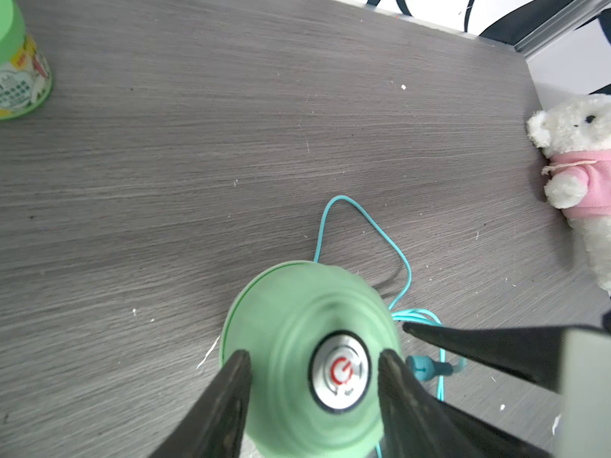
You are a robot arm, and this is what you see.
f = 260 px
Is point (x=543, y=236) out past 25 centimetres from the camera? yep
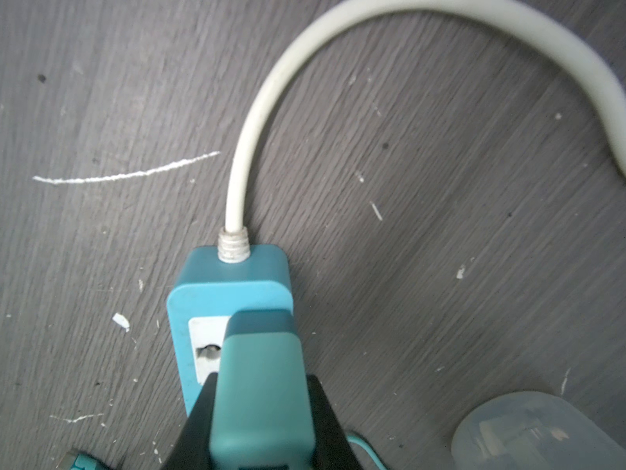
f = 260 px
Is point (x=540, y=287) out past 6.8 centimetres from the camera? yep
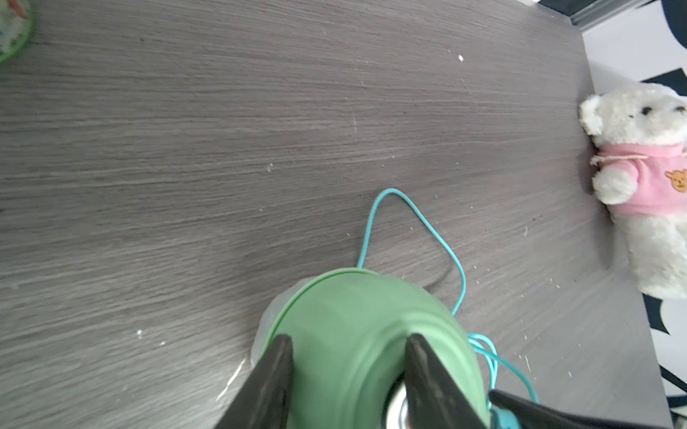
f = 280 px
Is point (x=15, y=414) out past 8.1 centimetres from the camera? yep
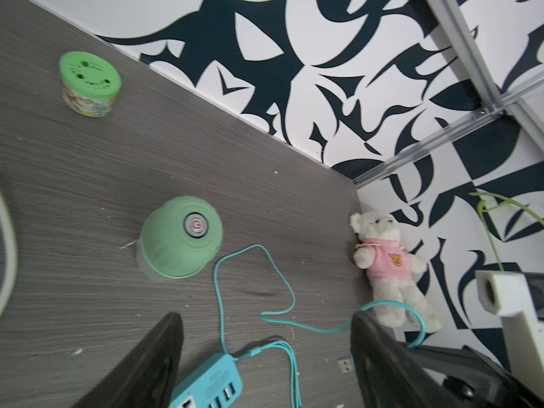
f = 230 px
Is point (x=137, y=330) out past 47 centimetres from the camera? nope
